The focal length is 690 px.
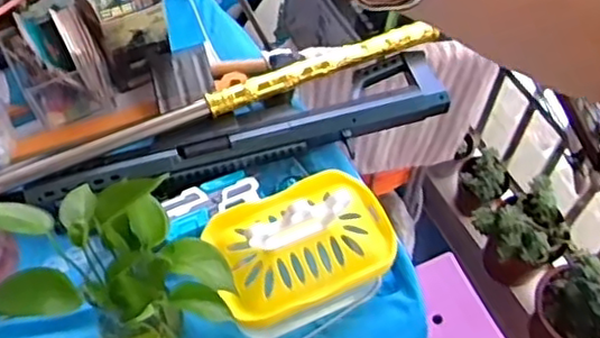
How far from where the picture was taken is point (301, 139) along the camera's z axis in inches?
31.70

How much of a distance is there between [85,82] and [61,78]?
0.106 ft

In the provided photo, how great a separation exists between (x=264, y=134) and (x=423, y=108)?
19.4 cm

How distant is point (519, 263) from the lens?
143.1cm

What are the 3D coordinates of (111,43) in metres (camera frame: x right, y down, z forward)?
(-0.223, -0.148, 0.826)

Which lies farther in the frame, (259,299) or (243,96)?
(243,96)

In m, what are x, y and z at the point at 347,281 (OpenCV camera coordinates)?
(0.045, 0.108, 0.662)

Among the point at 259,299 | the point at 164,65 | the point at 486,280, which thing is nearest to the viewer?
the point at 259,299

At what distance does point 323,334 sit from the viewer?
719mm

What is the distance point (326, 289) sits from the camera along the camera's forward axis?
65.8 centimetres

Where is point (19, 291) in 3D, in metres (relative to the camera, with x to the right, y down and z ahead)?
(-0.229, 0.100, 0.565)

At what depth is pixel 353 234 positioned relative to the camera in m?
0.676

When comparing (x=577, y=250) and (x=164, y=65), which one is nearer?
(x=164, y=65)

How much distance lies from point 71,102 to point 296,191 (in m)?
0.335

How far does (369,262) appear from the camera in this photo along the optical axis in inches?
26.29

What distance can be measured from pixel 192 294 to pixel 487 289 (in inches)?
48.54

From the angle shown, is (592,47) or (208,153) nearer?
(592,47)

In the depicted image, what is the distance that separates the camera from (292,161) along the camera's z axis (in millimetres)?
840

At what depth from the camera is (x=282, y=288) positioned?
2.137ft

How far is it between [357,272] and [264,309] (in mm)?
96

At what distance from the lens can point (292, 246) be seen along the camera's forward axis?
657 mm

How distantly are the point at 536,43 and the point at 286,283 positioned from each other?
39.4 cm

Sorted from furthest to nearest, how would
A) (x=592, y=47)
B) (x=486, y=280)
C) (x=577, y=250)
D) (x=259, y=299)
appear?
(x=486, y=280) > (x=577, y=250) > (x=259, y=299) > (x=592, y=47)
